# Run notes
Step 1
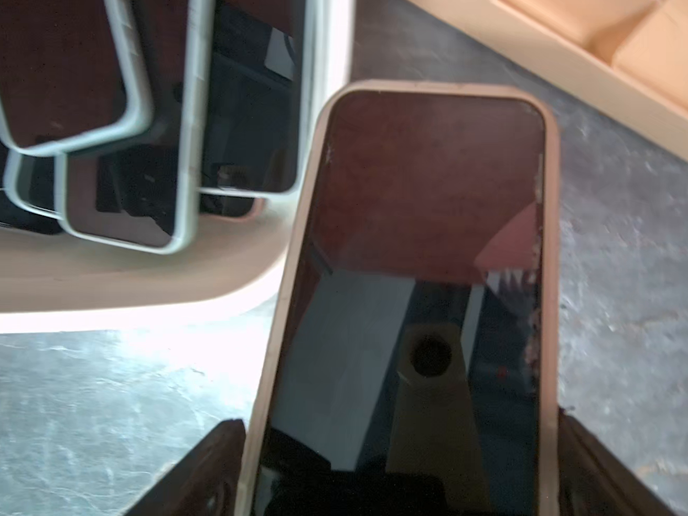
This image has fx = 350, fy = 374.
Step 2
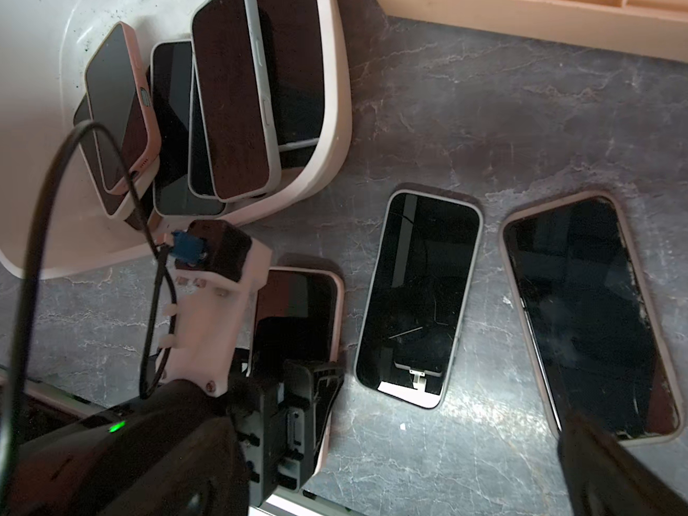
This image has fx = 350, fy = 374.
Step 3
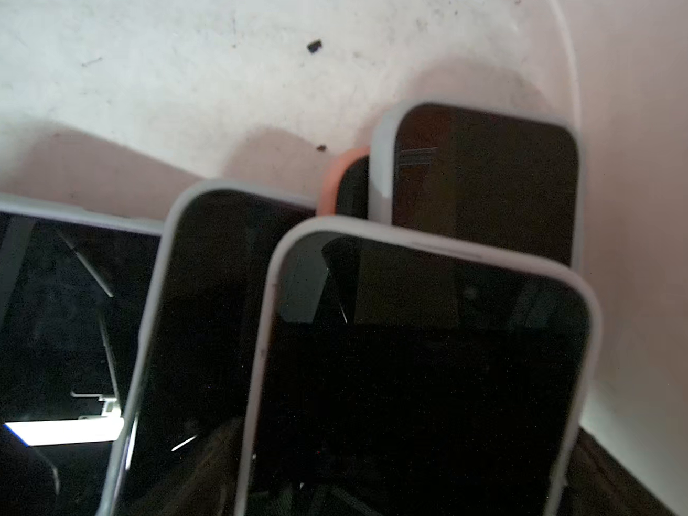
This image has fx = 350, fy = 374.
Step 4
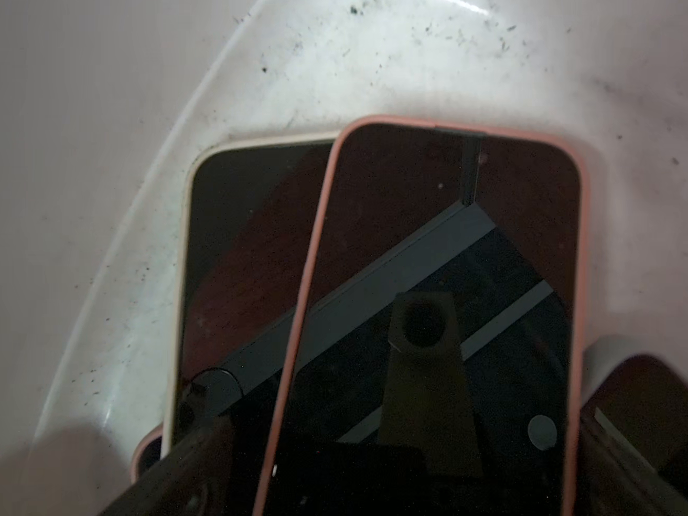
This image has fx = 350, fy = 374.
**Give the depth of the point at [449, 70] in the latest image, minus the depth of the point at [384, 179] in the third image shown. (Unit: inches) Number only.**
1

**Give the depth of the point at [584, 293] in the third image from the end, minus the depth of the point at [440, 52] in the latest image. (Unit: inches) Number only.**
4

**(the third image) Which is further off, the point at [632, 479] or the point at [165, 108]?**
point at [165, 108]

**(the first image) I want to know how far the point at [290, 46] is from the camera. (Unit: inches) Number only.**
8

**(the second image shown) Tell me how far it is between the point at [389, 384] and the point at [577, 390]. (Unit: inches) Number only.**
5

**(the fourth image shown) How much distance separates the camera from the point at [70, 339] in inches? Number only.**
6

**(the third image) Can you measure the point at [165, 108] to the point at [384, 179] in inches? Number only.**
3

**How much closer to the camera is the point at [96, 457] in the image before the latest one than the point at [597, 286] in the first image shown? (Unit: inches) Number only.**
6

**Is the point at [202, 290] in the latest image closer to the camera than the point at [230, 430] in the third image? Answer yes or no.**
No.

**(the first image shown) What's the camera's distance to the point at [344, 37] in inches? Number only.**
6

